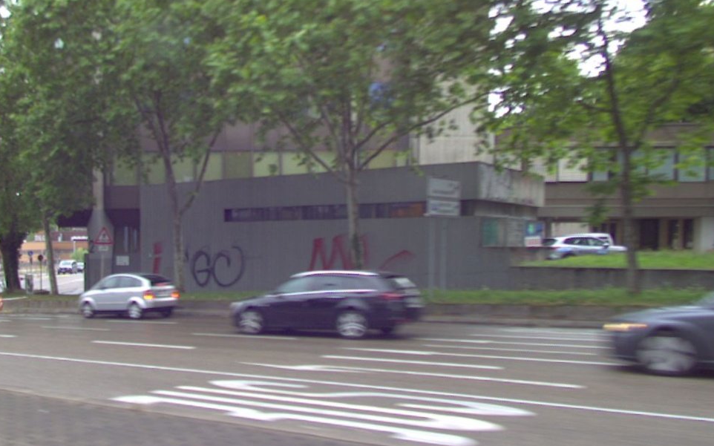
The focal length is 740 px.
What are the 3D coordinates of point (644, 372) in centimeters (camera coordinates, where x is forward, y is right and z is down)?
(1090, 385, 201)

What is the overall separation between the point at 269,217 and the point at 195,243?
4.31 meters

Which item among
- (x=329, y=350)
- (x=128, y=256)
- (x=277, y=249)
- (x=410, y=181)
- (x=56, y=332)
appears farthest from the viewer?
(x=128, y=256)

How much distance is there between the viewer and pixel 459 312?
52.7ft

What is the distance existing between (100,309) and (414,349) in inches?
556

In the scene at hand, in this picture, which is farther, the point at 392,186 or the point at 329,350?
the point at 392,186

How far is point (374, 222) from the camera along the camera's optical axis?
99.3 ft

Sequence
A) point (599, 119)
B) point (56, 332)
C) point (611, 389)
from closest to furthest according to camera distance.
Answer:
point (611, 389) < point (56, 332) < point (599, 119)

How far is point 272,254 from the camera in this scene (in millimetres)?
32640

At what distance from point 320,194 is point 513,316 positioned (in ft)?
42.1

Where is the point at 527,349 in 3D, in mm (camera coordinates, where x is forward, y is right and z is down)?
(14173, 3027, 2251)

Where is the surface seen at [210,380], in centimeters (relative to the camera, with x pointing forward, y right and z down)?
(952, -192, 201)

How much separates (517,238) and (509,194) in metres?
2.45

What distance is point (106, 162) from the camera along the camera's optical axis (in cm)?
3033

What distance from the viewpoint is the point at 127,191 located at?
39497 millimetres

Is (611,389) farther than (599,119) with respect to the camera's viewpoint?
No

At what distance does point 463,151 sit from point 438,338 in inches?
1071

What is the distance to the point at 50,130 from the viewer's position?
25.4m

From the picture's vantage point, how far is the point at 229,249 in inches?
1331

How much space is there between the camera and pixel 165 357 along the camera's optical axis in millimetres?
12439

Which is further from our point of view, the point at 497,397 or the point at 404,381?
the point at 404,381

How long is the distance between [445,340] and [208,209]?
2062 centimetres

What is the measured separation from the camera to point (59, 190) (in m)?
27.4
